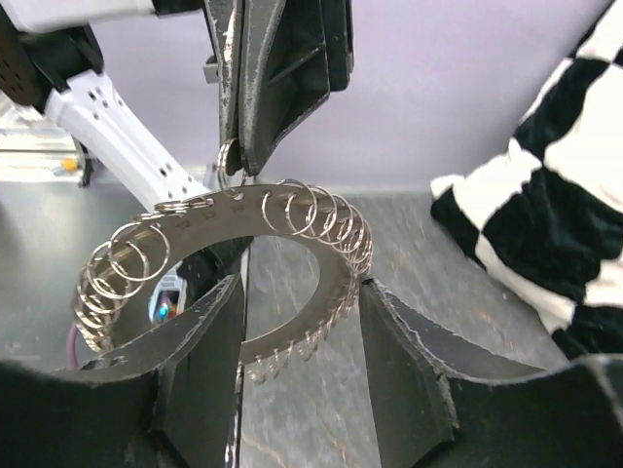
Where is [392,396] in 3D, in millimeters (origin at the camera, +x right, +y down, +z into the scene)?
(18, 36, 94)

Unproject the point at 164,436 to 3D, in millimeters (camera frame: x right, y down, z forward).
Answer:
(-23, 32, 65)

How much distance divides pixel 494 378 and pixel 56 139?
94.5 centimetres

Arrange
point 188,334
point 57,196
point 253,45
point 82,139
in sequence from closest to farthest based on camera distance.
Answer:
point 188,334 → point 253,45 → point 82,139 → point 57,196

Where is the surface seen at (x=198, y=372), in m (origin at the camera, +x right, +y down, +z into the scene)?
(-0.023, 0.028, 0.085)

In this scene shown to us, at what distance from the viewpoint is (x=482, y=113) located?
75.8cm

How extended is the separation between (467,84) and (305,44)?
24.18 inches

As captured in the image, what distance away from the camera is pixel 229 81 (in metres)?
0.156

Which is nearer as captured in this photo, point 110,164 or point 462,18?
point 110,164

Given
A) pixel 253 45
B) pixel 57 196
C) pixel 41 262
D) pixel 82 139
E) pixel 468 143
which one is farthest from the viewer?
pixel 468 143

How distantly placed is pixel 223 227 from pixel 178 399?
9.3cm

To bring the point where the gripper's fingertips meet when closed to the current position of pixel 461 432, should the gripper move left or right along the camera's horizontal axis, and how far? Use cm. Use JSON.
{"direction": "right", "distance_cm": 2.4}

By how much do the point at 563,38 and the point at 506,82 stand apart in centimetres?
9.9

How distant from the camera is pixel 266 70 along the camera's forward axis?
6.23 inches

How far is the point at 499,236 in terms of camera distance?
1.896 feet

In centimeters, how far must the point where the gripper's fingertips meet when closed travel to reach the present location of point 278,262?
49.0

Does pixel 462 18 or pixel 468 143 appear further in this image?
pixel 468 143

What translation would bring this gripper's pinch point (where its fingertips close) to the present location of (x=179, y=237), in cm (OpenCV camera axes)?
(-4.6, -1.6, 0.9)

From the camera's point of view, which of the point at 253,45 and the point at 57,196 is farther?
the point at 57,196

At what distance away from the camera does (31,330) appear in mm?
521

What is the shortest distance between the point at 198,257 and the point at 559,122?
0.513m

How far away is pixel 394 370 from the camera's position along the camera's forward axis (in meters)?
0.092

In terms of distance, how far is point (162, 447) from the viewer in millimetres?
66

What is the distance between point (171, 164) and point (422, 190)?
0.490m

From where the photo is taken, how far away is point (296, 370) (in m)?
0.512

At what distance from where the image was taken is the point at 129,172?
44.8 centimetres

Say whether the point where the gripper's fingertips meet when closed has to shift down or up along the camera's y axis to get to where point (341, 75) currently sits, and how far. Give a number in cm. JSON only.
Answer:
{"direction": "up", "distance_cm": 9.6}
